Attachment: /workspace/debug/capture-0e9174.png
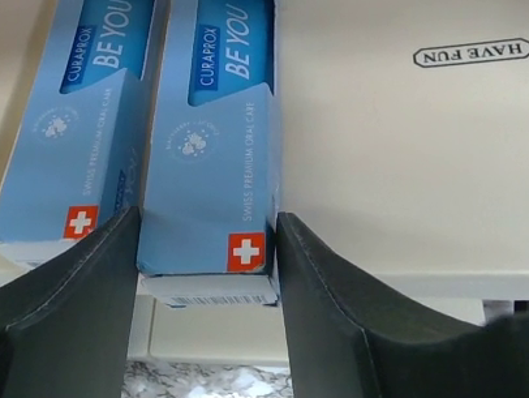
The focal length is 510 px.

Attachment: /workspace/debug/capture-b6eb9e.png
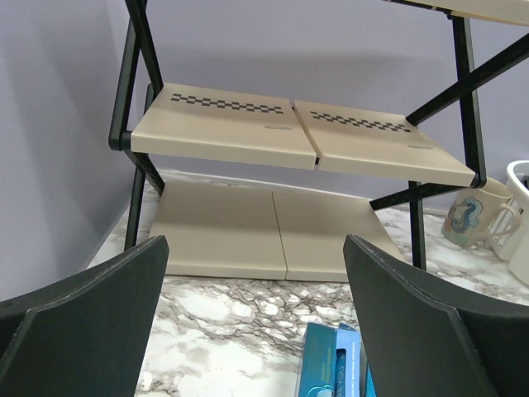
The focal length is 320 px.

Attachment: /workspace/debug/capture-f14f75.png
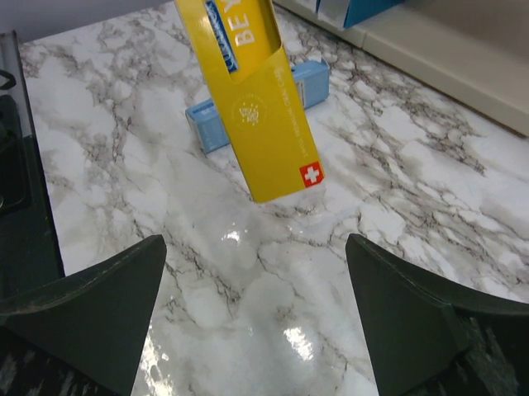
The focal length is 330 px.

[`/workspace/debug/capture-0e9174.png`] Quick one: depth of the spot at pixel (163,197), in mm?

about 145 mm

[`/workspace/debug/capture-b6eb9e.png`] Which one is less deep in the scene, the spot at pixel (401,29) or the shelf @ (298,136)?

the shelf @ (298,136)

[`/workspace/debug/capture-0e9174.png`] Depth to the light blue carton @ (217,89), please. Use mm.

about 162 mm

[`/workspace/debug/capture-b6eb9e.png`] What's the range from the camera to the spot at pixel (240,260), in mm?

about 532 mm

